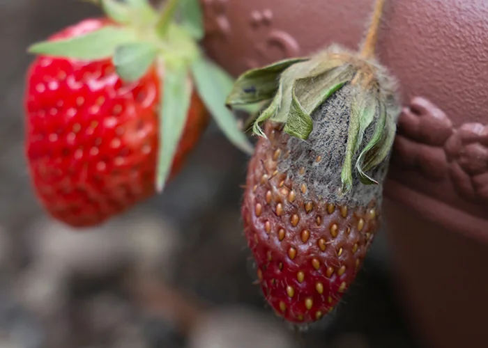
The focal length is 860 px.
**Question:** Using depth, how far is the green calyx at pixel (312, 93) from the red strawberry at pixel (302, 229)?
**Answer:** 2.1 cm

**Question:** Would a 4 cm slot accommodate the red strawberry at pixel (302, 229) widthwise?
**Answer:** yep

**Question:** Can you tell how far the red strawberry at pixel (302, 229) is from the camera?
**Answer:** 13.2 cm

